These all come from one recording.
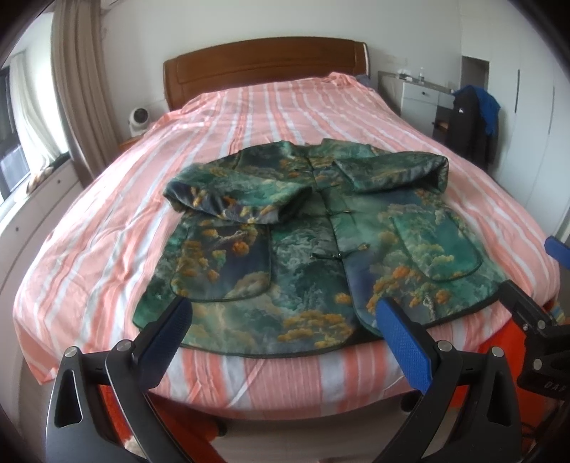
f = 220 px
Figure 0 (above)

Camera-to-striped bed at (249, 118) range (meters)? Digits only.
1.032
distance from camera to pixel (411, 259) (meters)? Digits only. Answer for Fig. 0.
0.262
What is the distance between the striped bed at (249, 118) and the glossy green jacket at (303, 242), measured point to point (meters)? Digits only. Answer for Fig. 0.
0.980
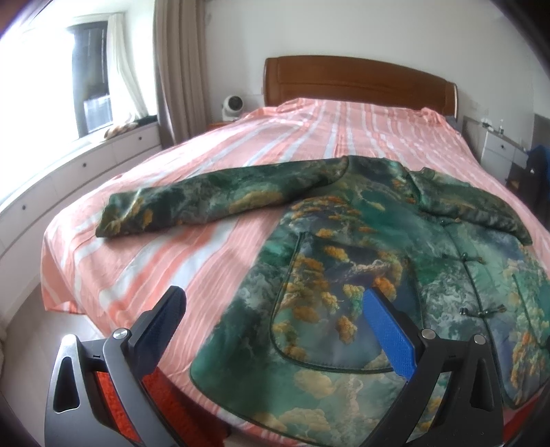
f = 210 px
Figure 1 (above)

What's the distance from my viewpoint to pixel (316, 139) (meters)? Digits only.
0.776
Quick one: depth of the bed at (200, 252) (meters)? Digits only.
0.261
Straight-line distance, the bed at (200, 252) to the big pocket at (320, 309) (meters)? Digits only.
0.167
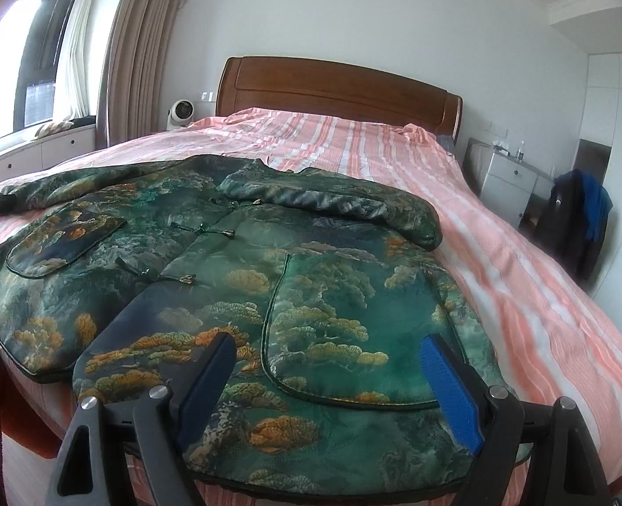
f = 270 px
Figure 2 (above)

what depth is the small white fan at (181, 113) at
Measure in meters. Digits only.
1.812
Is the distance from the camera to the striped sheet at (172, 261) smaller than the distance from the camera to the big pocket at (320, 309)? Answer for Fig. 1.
No.
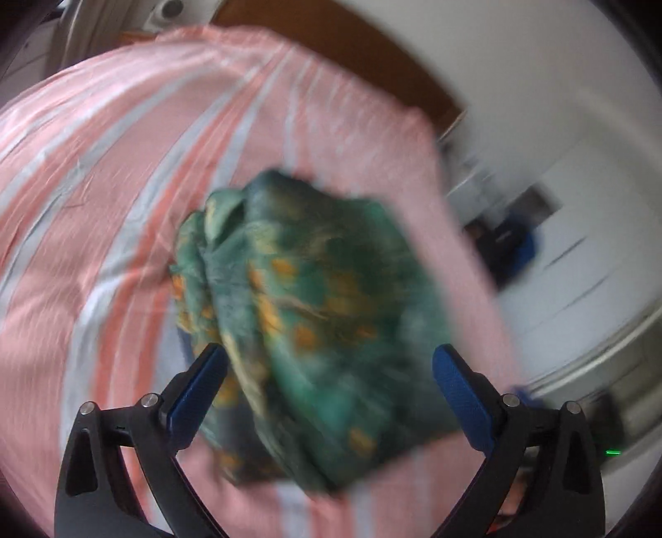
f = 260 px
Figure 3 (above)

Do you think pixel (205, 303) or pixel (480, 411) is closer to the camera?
pixel (480, 411)
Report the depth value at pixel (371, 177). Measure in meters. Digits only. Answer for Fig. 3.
0.714
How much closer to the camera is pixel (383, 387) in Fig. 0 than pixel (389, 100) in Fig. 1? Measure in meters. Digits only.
1.143
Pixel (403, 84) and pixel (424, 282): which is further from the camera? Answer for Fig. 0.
pixel (403, 84)
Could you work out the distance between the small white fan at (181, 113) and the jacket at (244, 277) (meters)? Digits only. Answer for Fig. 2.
2.232
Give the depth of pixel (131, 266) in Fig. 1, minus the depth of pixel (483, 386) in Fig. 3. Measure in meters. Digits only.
0.165
